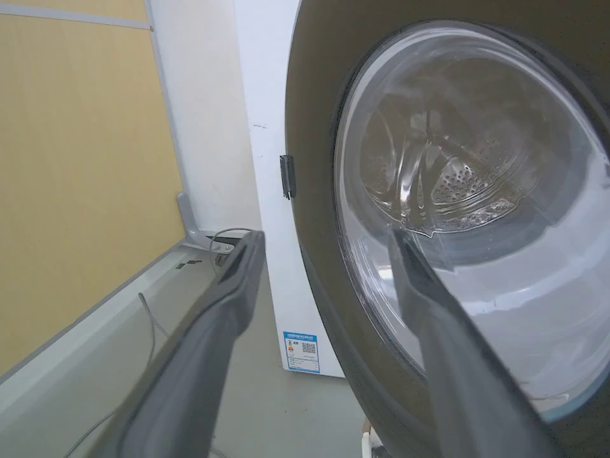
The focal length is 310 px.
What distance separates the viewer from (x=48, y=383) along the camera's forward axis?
0.749 m

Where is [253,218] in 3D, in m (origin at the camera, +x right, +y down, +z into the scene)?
(-0.186, -0.037, 1.152)

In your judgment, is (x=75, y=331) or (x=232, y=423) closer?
(x=232, y=423)

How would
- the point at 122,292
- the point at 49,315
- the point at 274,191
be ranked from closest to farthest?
the point at 274,191
the point at 49,315
the point at 122,292

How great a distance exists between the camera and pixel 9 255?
0.669m

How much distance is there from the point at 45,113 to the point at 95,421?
0.660m

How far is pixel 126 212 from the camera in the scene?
0.932 meters

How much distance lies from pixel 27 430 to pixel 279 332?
55.2 centimetres

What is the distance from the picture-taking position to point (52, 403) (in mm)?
697

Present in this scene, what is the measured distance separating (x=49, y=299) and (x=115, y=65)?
0.612 meters

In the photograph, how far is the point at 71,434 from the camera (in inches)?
24.81

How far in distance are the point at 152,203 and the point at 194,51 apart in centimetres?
48.3

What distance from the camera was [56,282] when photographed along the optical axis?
2.518 ft

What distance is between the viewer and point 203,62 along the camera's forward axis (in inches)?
37.27

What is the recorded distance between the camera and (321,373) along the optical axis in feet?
2.133

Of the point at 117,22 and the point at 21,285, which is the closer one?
the point at 21,285

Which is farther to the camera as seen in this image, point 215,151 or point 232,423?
point 215,151

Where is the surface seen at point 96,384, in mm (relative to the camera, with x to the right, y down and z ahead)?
(-473, 353, 734)

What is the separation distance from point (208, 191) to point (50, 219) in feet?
1.589

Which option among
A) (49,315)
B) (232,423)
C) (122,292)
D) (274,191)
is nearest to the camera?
(274,191)

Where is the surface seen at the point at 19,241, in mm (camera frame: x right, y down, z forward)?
(-604, 26, 684)

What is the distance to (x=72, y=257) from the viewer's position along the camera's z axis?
79.8 cm

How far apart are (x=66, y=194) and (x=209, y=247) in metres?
0.481
